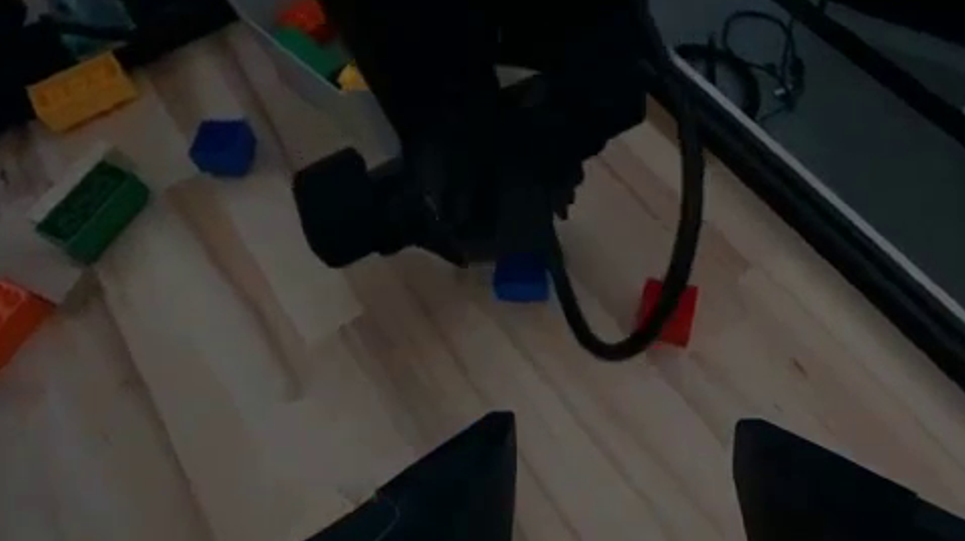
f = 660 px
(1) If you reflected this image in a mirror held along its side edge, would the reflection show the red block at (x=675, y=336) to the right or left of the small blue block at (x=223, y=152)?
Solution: Left.
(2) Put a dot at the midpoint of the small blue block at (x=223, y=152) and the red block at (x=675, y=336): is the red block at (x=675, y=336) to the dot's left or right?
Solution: Right.
